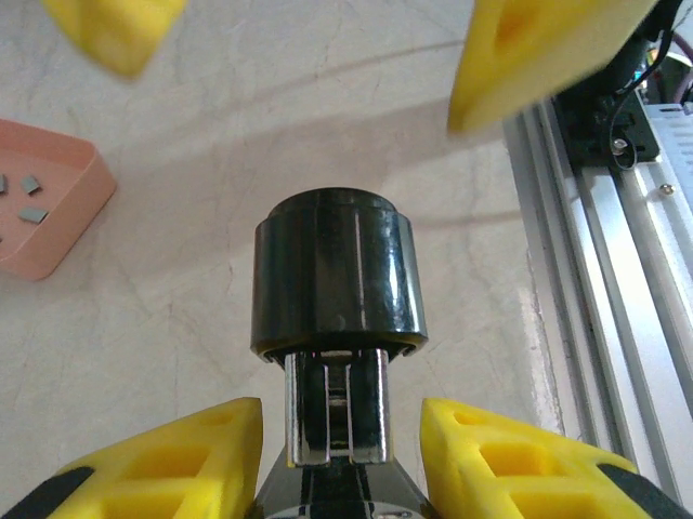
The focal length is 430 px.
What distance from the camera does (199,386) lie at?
0.299 metres

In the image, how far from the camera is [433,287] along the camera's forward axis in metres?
0.320

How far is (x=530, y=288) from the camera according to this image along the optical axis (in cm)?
31.2

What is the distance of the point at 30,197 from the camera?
1.326ft

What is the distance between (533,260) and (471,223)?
55 mm

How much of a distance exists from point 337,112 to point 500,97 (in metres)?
0.382

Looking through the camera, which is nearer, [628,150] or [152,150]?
[628,150]

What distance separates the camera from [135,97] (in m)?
0.466

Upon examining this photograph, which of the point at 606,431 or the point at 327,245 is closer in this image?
the point at 327,245

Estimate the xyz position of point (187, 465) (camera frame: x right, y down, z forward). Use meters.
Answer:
(-0.026, 0.035, 0.071)

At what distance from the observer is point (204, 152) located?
41.3cm

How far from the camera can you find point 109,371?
31.1cm

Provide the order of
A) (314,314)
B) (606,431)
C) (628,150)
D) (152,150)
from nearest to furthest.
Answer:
(314,314)
(606,431)
(628,150)
(152,150)

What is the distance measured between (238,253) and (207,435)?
0.287 metres

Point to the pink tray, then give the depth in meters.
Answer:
[81, 211], 0.367 meters

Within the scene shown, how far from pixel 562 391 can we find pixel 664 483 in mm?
69

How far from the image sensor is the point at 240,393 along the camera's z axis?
0.966 ft

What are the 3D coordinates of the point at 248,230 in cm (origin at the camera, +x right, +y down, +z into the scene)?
(-7.8, -2.6, 36.2)
